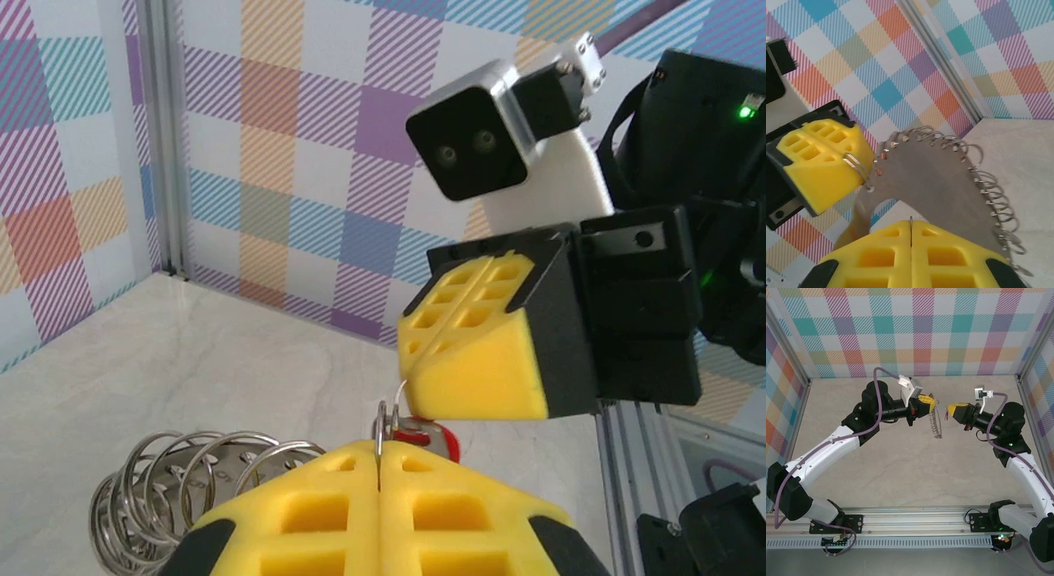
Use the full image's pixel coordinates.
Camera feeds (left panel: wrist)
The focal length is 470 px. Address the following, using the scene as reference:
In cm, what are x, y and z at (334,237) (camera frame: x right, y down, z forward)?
(-6.4, -8.1, 72.4)

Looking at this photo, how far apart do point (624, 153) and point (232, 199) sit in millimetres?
638

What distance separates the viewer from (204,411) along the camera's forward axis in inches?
21.58

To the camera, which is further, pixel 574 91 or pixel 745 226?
pixel 745 226

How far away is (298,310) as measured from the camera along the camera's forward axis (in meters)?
0.814

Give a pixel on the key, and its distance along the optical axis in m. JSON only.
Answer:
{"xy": [421, 433], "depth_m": 0.133}

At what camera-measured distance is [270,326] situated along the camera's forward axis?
0.698 metres

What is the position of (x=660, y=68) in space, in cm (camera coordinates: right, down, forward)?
(12.4, -9.6, 20.3)

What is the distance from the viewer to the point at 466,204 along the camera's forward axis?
639mm

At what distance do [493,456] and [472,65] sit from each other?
1.531 feet

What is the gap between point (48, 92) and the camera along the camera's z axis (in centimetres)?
53.1

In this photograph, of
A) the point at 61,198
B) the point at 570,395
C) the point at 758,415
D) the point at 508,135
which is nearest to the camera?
the point at 570,395

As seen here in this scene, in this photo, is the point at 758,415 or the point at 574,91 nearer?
the point at 574,91

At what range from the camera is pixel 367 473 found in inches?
3.00

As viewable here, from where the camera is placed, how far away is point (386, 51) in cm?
57.8

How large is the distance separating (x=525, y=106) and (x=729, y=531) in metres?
0.389

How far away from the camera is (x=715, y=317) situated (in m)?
0.228

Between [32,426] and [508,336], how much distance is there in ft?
1.828
